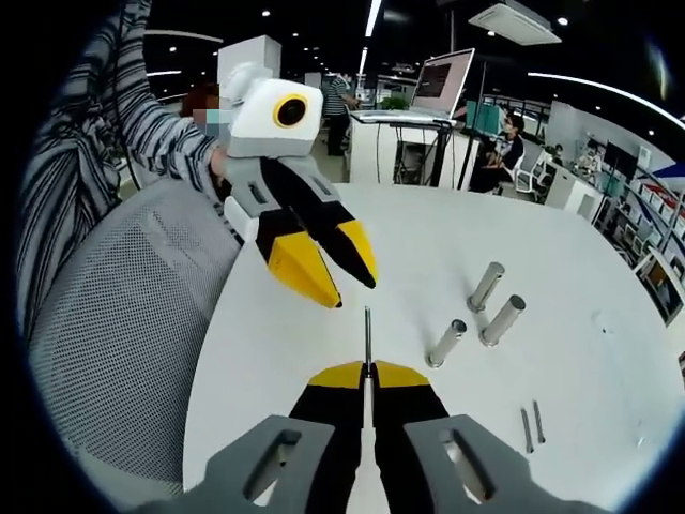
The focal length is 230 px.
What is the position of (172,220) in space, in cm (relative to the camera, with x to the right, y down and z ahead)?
(-23.7, -5.5, 21.9)

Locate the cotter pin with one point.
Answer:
(367, 332)

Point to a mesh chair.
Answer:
[118, 353]

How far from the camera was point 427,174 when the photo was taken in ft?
6.465

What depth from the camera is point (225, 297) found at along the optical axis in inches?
9.48

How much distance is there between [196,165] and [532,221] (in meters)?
0.683

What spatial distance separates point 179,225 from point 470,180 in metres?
2.319

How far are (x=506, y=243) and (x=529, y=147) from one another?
2.460m

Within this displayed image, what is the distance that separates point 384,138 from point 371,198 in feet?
5.474

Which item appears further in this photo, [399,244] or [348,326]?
[399,244]

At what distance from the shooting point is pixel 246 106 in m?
0.113

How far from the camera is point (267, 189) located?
0.452ft

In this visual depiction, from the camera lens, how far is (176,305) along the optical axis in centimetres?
20.2

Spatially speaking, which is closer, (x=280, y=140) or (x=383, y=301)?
(x=280, y=140)

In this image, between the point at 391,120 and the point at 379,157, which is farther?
the point at 379,157

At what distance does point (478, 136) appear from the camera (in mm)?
1372

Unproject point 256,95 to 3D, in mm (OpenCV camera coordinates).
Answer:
(-67, -111, 110)

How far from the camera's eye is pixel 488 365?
187 mm

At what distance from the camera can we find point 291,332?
214mm
